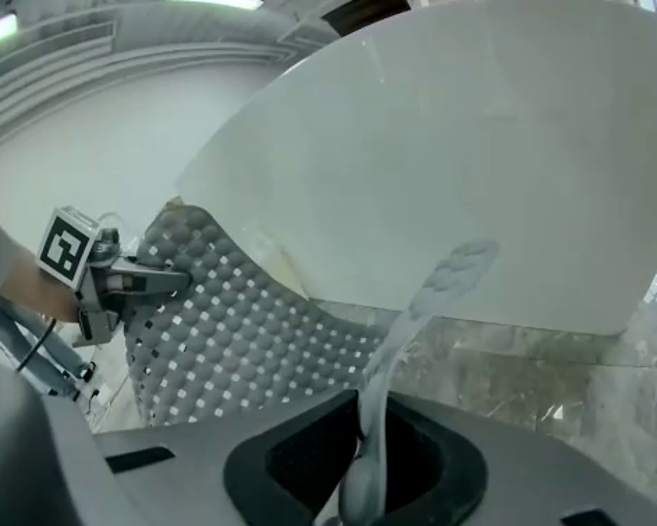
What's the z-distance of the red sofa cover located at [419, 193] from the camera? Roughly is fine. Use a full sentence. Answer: I can't answer that: there isn't a red sofa cover in the photo.
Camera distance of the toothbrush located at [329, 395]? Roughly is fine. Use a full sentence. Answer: There isn't a toothbrush in this view.
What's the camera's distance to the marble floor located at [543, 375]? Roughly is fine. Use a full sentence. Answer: Looking through the camera, the marble floor located at [543, 375] is about 22 cm away.
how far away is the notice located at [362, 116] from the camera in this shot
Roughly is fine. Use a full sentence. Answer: I don't see a notice.
